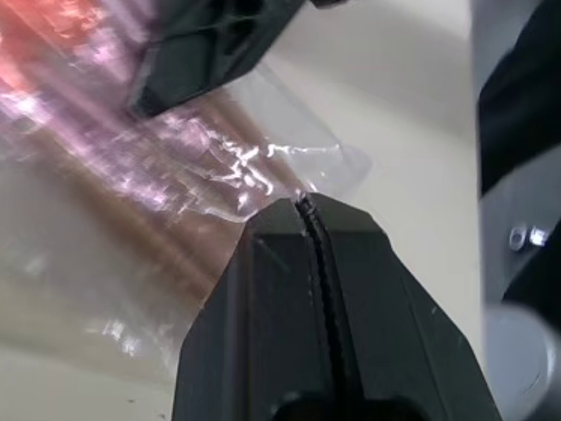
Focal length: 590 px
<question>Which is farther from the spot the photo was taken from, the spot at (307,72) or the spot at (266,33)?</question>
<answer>the spot at (307,72)</answer>
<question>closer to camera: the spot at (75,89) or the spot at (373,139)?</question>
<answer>the spot at (75,89)</answer>
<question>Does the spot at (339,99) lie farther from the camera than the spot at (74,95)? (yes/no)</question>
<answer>yes</answer>
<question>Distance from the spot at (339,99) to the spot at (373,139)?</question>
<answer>2.0 cm</answer>
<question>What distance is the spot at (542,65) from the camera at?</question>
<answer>81.3 cm</answer>
